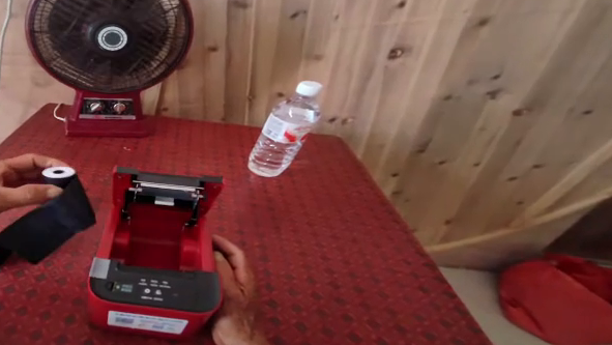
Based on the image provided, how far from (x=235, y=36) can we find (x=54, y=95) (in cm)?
51.3

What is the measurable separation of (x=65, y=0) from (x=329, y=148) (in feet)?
2.13

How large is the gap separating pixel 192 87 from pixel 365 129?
513 millimetres

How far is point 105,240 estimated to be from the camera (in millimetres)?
312

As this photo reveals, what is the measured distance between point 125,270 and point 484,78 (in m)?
1.12

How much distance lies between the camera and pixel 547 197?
1618 millimetres

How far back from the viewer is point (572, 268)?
5.901ft

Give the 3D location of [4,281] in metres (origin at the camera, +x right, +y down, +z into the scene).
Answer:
(-0.317, 0.176, 0.288)

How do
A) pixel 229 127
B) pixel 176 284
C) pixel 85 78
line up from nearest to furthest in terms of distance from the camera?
pixel 176 284, pixel 85 78, pixel 229 127

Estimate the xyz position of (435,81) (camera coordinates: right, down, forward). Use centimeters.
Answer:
(29.0, -30.9, 109.9)

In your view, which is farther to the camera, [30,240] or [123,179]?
[123,179]

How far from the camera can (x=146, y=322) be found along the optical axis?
0.959 ft

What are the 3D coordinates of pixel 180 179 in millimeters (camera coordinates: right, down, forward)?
(-119, 12, 342)

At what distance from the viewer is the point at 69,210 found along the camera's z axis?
247 millimetres

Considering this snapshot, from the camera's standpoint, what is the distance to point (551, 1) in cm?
104.8

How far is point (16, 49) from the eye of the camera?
622 millimetres

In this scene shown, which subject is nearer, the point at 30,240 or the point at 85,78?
the point at 30,240

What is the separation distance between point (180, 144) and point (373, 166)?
0.70m

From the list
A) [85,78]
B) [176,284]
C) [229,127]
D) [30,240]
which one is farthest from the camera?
[229,127]

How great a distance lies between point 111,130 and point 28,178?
1.341 ft

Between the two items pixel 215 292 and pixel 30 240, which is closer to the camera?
pixel 30 240

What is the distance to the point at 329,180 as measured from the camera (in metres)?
0.72

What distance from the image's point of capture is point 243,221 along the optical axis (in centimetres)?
53.8
